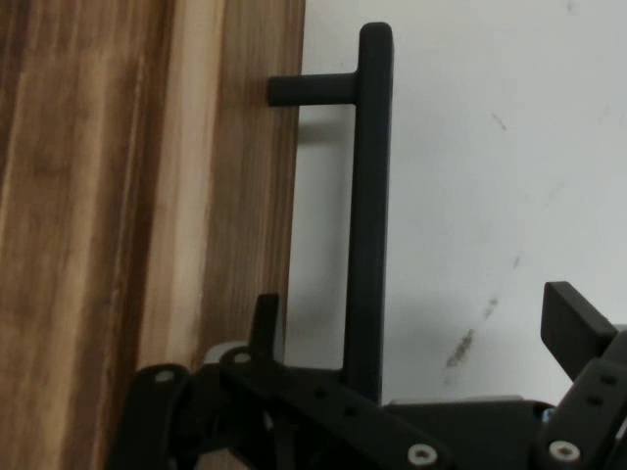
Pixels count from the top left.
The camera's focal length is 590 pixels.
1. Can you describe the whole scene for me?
A brown surface with streaky grain fills the left side, and a black bar handle with a short post joins onto it. To the right is a plain whitish surface with a few dark smudges. Dark gripper parts with visible screws reach in along the bottom and right.
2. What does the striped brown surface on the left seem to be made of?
It seems to be made of wood.
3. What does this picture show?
It shows a close-up of a black bar-shaped handle on a wooden surface, with parts of a black gripper at the bottom of the view.
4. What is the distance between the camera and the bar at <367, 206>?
Approximately 24.0 cm.
